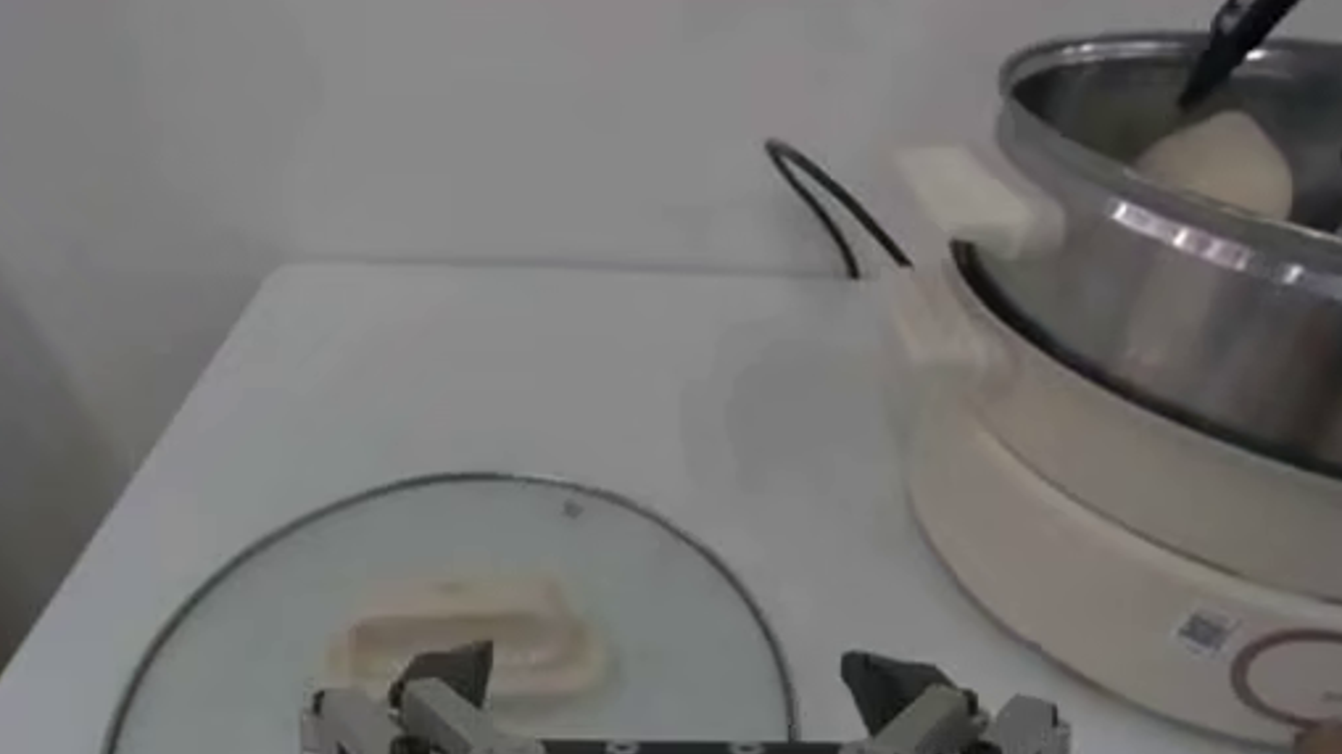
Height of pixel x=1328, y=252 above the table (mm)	217
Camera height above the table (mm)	329
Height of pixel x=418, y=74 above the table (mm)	142
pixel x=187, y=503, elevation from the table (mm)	0
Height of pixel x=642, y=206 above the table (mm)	53
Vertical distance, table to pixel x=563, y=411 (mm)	0
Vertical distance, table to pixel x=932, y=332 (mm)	130
